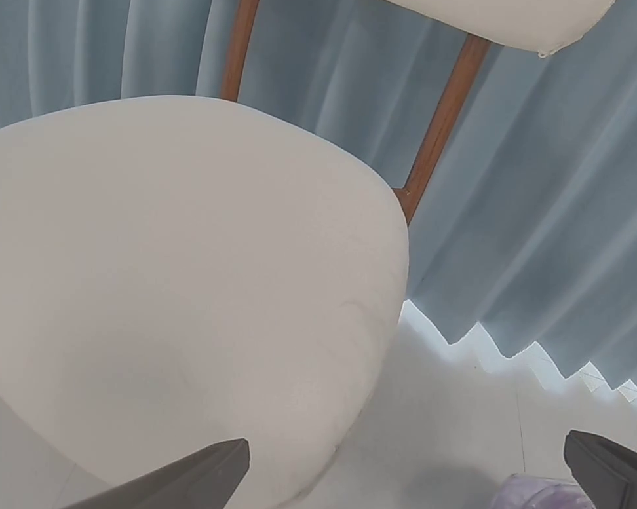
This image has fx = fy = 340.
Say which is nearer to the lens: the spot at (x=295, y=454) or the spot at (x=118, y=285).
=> The spot at (x=295, y=454)
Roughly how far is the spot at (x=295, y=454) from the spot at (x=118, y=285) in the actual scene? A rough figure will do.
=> About 129 mm
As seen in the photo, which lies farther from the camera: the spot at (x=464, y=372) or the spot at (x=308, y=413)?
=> The spot at (x=464, y=372)
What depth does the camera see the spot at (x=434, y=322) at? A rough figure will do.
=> About 768 mm
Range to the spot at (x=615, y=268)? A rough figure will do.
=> About 569 mm
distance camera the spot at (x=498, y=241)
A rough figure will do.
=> About 586 mm
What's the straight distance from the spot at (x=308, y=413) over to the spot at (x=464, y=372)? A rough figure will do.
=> About 694 mm
